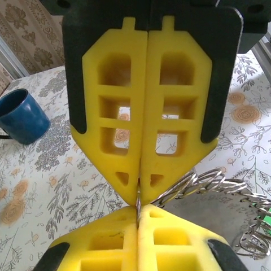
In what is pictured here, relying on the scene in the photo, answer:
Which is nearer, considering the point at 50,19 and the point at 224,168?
the point at 224,168

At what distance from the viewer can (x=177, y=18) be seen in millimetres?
63

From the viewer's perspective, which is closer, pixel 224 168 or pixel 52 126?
pixel 224 168

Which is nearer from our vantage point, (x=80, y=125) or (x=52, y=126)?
(x=80, y=125)

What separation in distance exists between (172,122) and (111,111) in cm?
2.4

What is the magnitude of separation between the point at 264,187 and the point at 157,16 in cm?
25.7

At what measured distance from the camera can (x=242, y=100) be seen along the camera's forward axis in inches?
13.95

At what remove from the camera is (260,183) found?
0.26m

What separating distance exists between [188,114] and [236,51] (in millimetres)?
24

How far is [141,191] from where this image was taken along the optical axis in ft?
0.27

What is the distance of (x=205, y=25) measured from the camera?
6.3cm

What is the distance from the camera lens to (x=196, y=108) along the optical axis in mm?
71

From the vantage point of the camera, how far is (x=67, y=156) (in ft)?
1.31

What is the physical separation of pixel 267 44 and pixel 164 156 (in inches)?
18.13

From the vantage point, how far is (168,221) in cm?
7.5

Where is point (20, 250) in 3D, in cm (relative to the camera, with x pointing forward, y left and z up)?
(30.1, 16.0, -16.1)

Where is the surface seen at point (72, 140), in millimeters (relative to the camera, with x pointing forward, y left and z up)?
(426, 122, -9)
